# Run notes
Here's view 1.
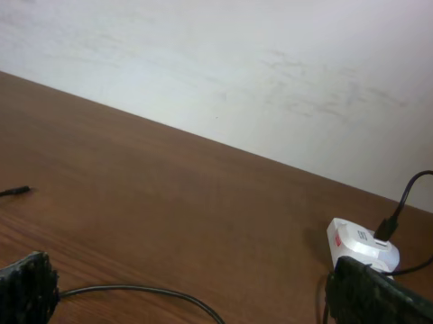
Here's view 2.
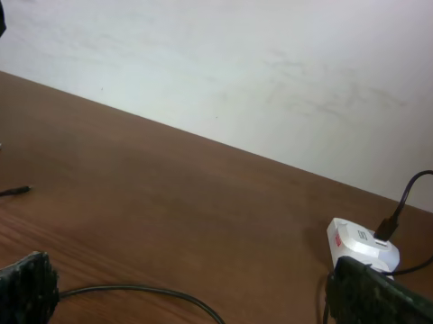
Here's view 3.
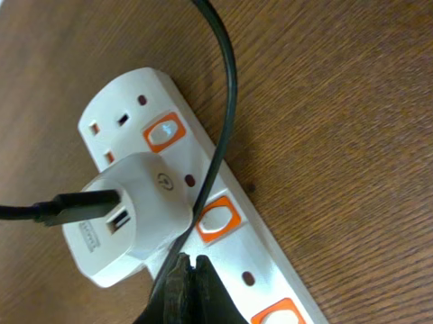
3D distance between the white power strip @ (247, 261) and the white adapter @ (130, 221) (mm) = 57
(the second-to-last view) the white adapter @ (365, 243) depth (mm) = 348
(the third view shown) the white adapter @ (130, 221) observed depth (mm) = 123
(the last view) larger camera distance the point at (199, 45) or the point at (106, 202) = point at (199, 45)
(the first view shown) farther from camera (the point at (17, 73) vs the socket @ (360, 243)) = point at (17, 73)
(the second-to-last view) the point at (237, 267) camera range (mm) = 340
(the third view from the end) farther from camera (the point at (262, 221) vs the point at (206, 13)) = point at (206, 13)
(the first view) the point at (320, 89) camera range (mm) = 563
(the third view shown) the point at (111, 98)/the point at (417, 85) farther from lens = point at (111, 98)
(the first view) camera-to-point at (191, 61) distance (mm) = 582
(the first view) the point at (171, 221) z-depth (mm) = 376
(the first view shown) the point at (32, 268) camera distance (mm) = 80
